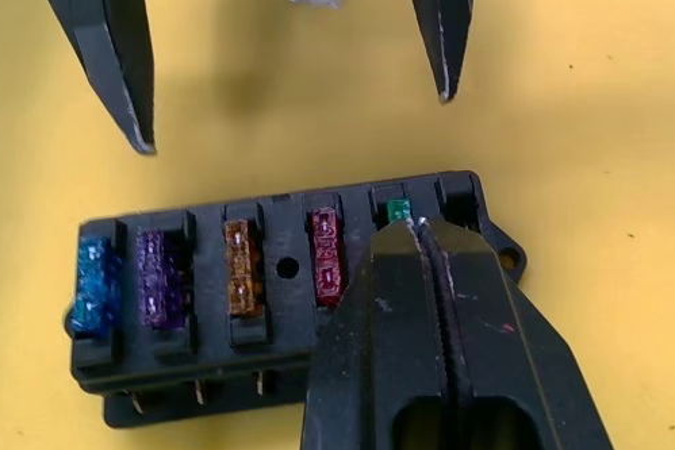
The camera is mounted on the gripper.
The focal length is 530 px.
A horizontal line sweeps down the photo from the top edge. Which of the green fuse at pixel [395, 207] or the purple-tinted fuse at pixel [161, 297] does it touch first?
Answer: the green fuse
Which way would a fan aimed from the purple-tinted fuse at pixel [161, 297] at the red fuse at pixel [323, 219] push the air, left or right as seen by the camera?
Answer: right
Suppose I flip the picture like a mirror. Where does the purple-tinted fuse at pixel [161, 297] land relative to the green fuse at pixel [395, 207]: right or left?
Answer: right
